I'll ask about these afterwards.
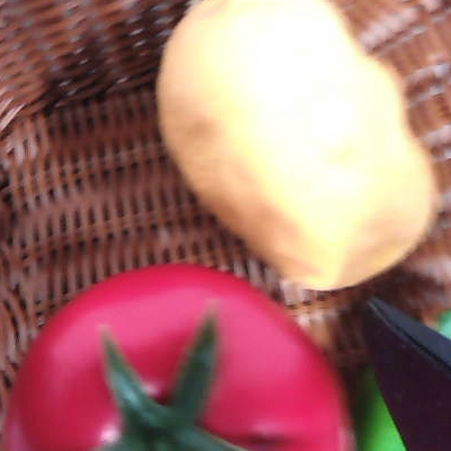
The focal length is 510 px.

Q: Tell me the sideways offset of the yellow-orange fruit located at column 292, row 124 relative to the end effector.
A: 2.9 centimetres right
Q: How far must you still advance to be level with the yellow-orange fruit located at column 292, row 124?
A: 2.6 centimetres
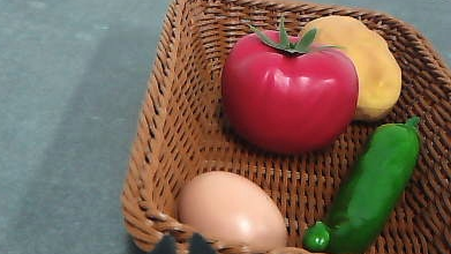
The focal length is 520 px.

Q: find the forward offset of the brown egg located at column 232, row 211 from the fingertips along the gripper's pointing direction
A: 10.7 centimetres
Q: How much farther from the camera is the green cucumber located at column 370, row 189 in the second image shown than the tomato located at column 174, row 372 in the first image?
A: 17.0 centimetres
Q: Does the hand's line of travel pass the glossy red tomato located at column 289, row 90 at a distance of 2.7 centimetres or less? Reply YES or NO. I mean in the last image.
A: NO
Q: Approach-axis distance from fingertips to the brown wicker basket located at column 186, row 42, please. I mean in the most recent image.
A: 26.8 centimetres
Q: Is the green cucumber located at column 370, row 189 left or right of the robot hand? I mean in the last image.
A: right
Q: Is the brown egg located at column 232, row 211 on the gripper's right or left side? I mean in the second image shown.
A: right
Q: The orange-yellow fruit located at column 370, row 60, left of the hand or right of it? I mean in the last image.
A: right
